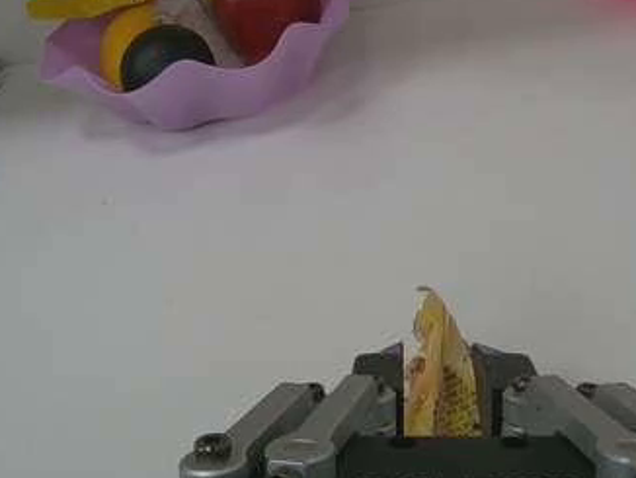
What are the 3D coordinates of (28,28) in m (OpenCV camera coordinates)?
(-0.241, -0.177, 0.656)

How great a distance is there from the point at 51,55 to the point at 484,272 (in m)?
0.336

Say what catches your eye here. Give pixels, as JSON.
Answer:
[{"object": "small yellow packet", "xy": [441, 387]}]

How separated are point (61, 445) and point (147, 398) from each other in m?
0.035

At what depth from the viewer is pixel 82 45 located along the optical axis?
0.548 metres

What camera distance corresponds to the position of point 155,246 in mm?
407

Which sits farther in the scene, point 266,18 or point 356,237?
point 266,18

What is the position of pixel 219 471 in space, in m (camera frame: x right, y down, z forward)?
(-0.016, 0.037, 0.128)

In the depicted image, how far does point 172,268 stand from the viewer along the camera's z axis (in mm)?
390

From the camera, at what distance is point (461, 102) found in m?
0.469

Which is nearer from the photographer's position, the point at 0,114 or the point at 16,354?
the point at 16,354

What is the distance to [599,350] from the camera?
0.288 meters

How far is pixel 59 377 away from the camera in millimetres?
343

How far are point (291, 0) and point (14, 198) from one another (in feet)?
0.709

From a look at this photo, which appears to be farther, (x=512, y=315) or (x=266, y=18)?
(x=266, y=18)

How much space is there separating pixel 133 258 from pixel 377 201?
128 mm

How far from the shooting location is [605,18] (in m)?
0.528

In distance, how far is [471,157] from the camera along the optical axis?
1.366ft
